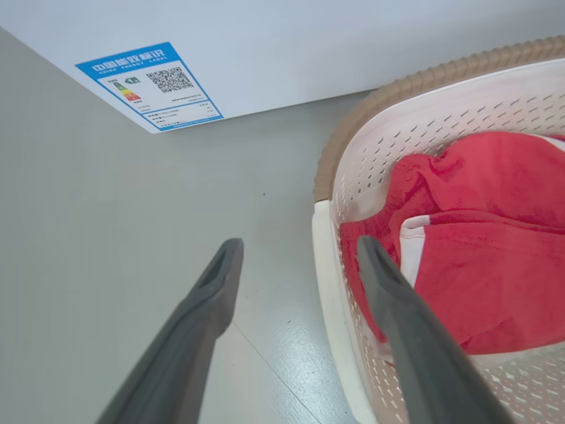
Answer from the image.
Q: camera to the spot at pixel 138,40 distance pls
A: 19.2 cm
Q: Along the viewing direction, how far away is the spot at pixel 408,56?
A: 22.9 cm
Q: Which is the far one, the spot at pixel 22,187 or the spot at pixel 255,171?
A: The spot at pixel 22,187
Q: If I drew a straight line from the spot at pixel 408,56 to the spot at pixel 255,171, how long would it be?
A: 19.6 cm
